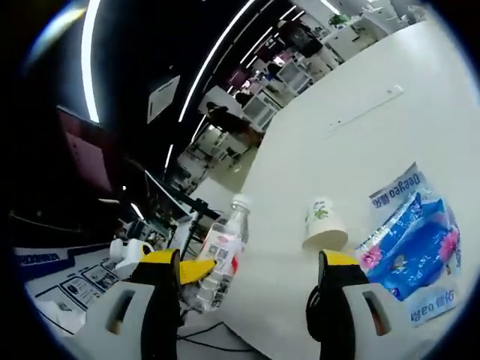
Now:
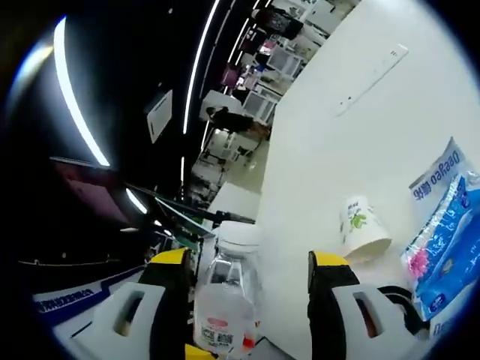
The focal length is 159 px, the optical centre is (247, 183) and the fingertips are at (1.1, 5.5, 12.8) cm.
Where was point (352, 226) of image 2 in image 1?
[315, 217]
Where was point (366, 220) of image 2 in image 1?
[328, 215]
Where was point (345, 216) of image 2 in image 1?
[311, 210]
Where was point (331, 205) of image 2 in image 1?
[301, 205]
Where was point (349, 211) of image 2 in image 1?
[315, 207]
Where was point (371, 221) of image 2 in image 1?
[332, 216]
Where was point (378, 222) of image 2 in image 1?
[338, 218]
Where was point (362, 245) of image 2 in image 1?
[321, 232]
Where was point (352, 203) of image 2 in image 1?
[318, 201]
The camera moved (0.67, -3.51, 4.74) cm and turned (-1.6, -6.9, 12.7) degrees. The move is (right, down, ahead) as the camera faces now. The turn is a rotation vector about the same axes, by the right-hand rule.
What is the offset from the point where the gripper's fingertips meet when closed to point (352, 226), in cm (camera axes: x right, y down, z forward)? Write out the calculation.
Match in image 1: (315, 217)
Lens distortion: too large to triangulate
Depth ≈ 16.6 cm
Right of the camera ≈ 13.4 cm
Down from the camera ≈ 5.5 cm
Offset = (right, down, depth) - fingertips = (13.4, 5.5, 16.6) - (1.1, 5.5, 12.8) = (12.3, 0.0, 3.8) cm
Would closing now pinch that exact spot? no
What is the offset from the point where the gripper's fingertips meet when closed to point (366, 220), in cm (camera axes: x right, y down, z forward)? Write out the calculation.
Match in image 1: (328, 215)
Lens distortion: too large to triangulate
Depth ≈ 15.3 cm
Right of the camera ≈ 14.8 cm
Down from the camera ≈ 4.7 cm
Offset = (right, down, depth) - fingertips = (14.8, 4.7, 15.3) - (1.1, 5.5, 12.8) = (13.7, -0.8, 2.5) cm
Would closing now pinch that exact spot? no
